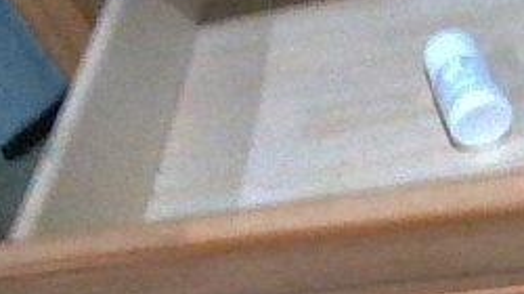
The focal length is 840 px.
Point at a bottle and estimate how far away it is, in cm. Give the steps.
Pixel: (468, 89)
Edges: (435, 104), (493, 75)
Size in pixels = sqrt((493 - 435)**2 + (104 - 75)**2) = 65 px
Actual size ~ 3.0 cm
Depth = focal length * actual size / size in pixels = 840 * 3.0 / 65 = 38.8 cm
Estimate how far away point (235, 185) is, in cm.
42.3
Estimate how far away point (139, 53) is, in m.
0.438
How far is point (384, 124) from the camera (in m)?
0.422
